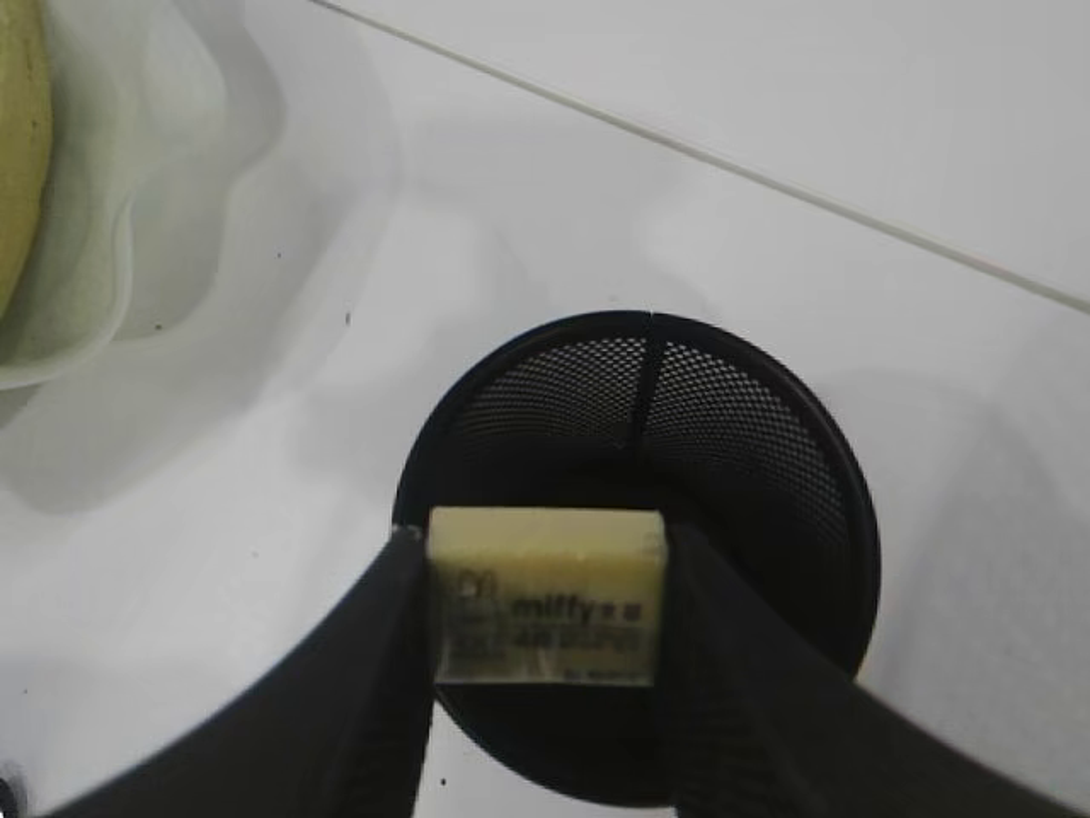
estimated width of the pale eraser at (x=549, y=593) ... 2.9 centimetres.
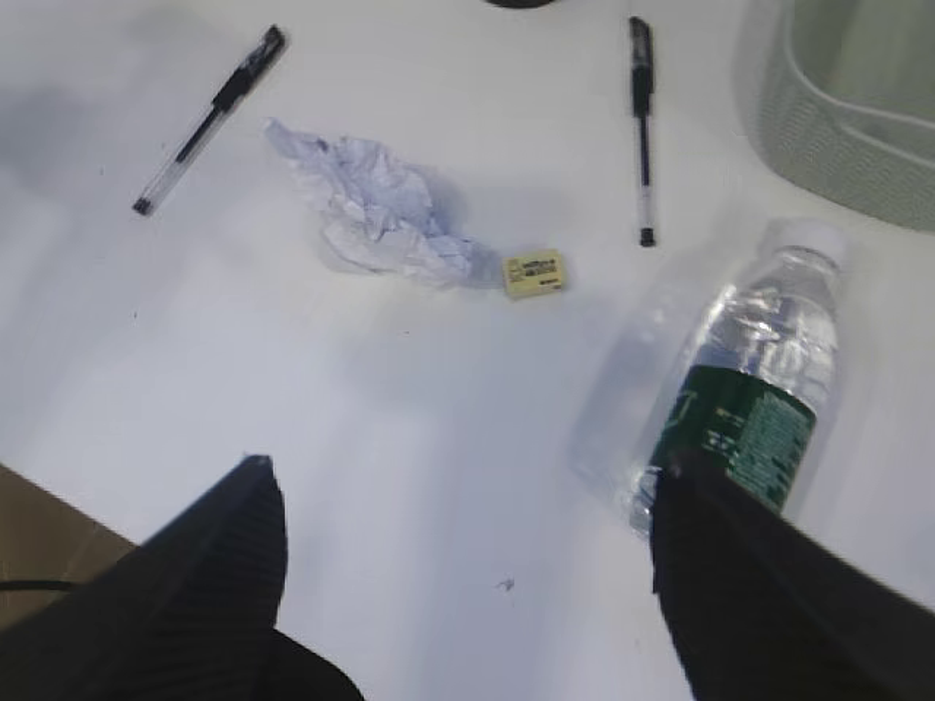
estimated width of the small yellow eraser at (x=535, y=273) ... 2.4 centimetres.
